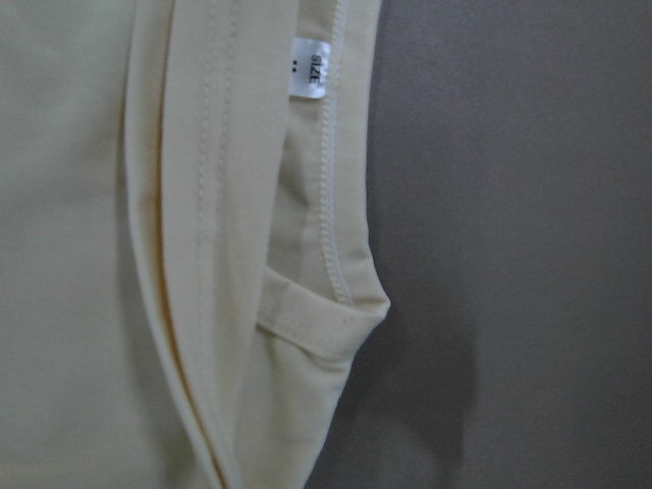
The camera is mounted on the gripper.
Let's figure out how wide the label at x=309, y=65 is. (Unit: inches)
0.5 inches

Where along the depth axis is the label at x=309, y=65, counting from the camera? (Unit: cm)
15.9 centimeters

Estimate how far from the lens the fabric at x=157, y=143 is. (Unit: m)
0.147 meters

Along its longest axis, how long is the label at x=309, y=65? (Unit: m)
0.020 meters

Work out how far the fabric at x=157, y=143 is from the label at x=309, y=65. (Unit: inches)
2.2 inches

